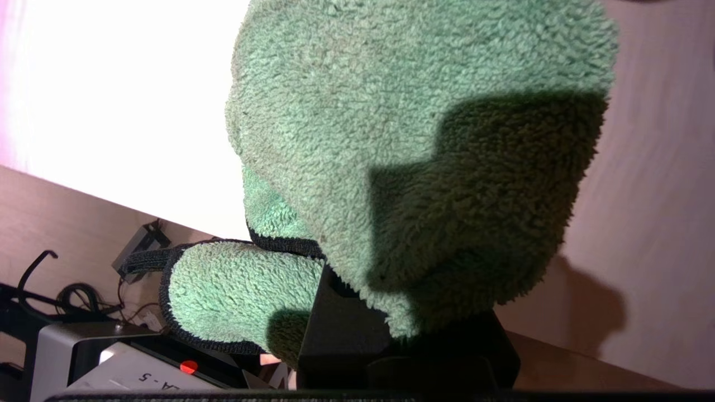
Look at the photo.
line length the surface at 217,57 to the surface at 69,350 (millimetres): 390
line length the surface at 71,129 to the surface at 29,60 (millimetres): 89
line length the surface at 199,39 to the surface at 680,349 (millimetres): 514
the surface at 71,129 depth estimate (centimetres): 39.4
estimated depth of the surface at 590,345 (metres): 0.312
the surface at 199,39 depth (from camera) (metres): 0.353
